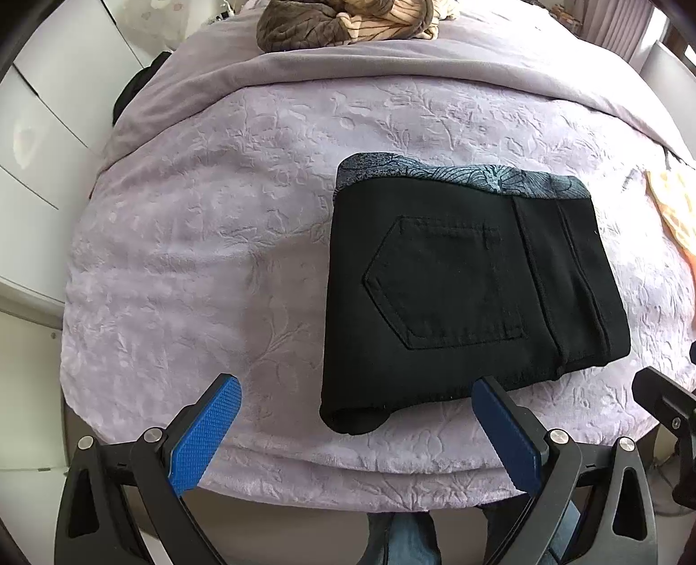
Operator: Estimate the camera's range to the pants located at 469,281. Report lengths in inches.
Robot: 8
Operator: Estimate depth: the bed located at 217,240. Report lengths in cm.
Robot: 30
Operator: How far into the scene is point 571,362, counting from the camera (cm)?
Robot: 16
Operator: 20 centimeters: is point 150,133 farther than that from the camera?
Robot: yes
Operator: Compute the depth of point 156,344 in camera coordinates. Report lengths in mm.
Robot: 269
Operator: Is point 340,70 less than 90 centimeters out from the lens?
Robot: yes
